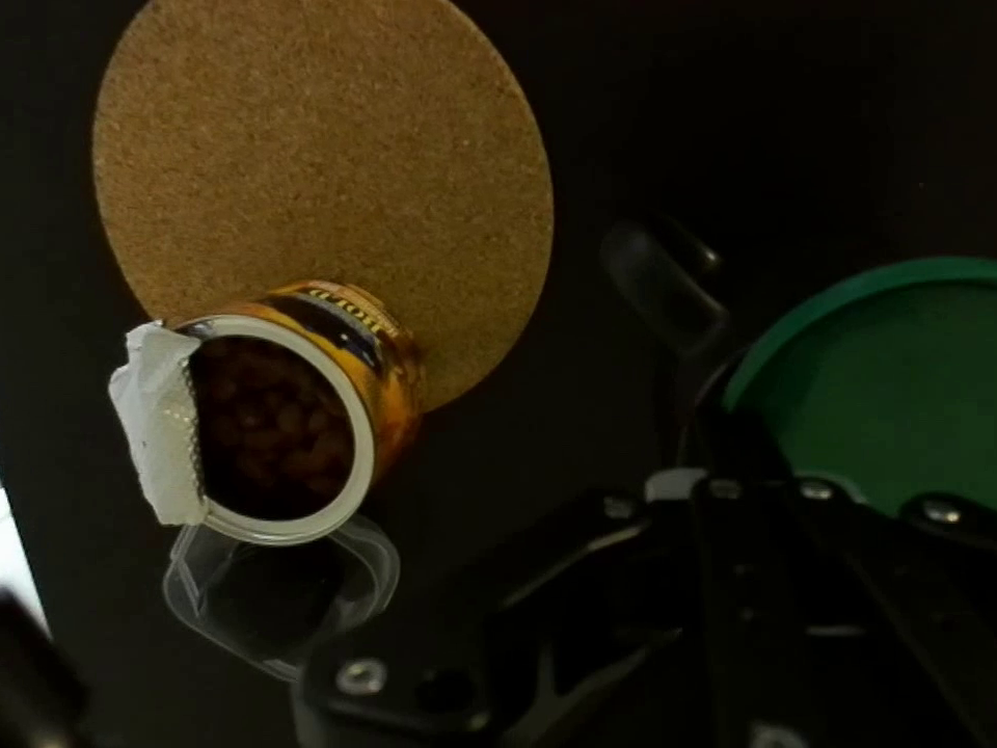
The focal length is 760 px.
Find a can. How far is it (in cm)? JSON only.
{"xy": [317, 318], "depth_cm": 26.2}
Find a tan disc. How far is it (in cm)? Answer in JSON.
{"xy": [317, 138], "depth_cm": 28.6}
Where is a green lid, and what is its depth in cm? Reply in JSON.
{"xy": [940, 380], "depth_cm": 17.1}
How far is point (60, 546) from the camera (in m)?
0.380
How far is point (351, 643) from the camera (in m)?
0.091
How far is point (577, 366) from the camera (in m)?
0.311
